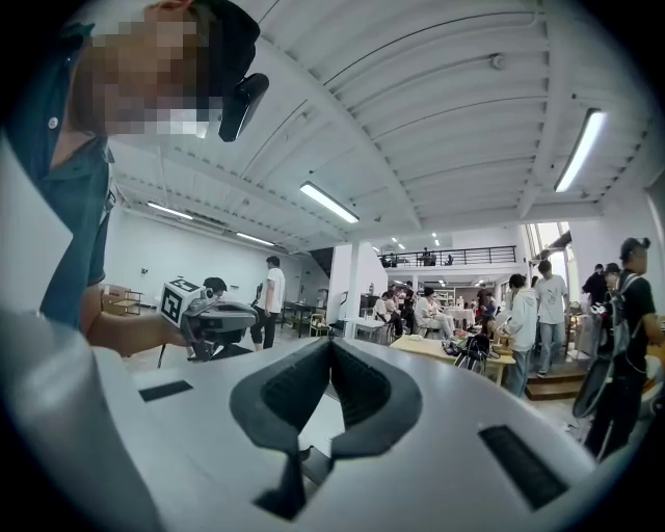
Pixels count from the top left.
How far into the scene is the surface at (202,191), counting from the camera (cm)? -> It's about 243.7 cm away.
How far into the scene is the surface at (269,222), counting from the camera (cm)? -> Somewhere near 390.6 cm.
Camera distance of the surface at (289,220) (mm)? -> Looks like 3685 mm.
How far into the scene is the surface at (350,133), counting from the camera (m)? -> Depth: 1.166 m.
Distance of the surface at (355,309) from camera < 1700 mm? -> no
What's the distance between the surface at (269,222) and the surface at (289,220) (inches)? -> My estimate is 25.6 in.
